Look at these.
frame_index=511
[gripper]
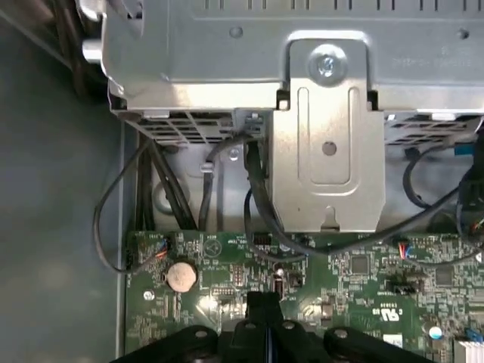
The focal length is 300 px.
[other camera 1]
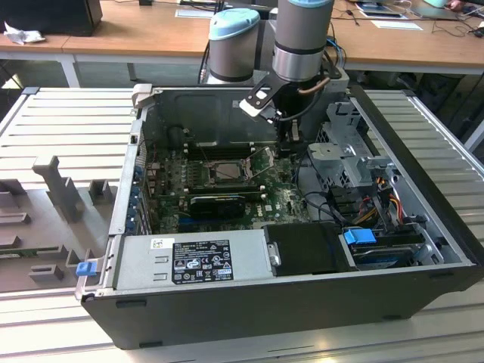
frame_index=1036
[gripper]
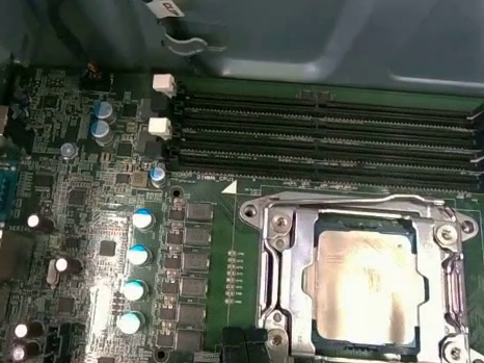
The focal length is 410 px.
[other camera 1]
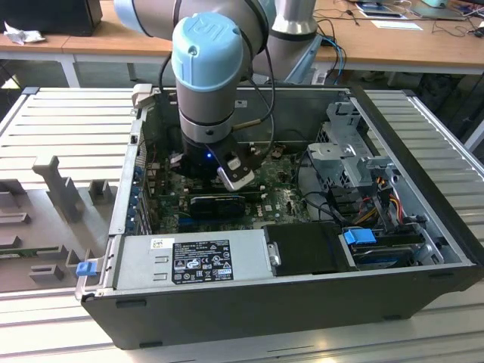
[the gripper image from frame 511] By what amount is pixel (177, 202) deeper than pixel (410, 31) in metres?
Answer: 0.089
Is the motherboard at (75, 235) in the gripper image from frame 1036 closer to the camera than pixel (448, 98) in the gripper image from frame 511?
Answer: No.
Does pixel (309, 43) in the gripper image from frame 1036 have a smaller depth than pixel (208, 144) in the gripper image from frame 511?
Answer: Yes.
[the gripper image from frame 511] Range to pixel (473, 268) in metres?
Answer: 0.205
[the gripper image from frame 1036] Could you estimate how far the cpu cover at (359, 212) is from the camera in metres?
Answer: 0.176
